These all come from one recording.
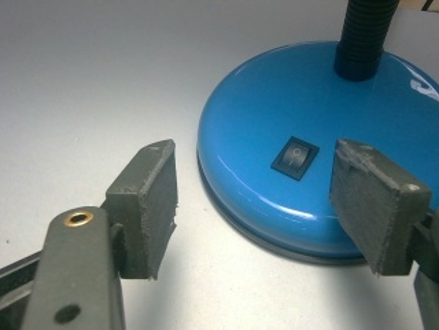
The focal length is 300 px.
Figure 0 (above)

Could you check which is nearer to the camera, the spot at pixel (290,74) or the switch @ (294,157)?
Of the spot at pixel (290,74) and the switch @ (294,157), the camera is closer to the switch @ (294,157).
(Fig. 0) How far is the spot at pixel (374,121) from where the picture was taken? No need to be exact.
Seen from the camera, the spot at pixel (374,121) lies at a depth of 15 centimeters.
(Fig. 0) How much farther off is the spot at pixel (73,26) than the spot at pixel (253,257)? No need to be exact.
The difference in camera distance, the spot at pixel (73,26) minus the spot at pixel (253,257), is 15 centimeters.
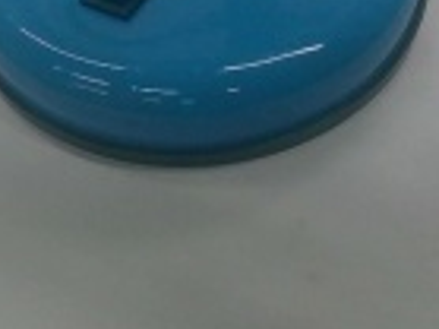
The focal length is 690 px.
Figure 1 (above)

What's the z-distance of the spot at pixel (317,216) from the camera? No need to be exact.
The range from the camera to the spot at pixel (317,216) is 17 centimeters.
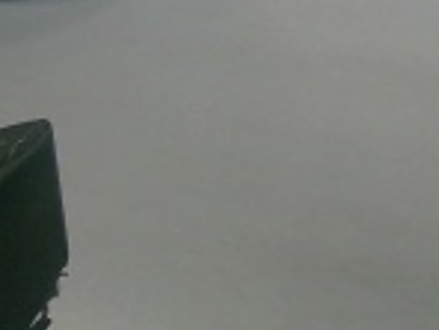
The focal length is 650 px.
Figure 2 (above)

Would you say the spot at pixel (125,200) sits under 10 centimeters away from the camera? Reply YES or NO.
NO
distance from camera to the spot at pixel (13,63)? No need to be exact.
Along the camera's viewing axis, the spot at pixel (13,63) is 22 centimeters out.
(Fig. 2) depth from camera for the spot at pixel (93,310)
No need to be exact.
Measured from the camera, the spot at pixel (93,310) is 17 centimeters away.
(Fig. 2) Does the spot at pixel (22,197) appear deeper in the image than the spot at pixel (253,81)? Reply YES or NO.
NO
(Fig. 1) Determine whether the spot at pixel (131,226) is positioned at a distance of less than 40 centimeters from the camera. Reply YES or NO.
YES
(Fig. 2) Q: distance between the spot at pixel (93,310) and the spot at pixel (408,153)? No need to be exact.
In the real scene, the spot at pixel (93,310) and the spot at pixel (408,153) are separated by 9 centimeters, point to point.
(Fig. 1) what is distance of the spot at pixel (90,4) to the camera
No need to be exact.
The camera sees the spot at pixel (90,4) at a depth of 18 centimeters.
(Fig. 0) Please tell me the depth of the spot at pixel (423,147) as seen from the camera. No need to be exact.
Looking through the camera, the spot at pixel (423,147) is about 14 centimeters away.
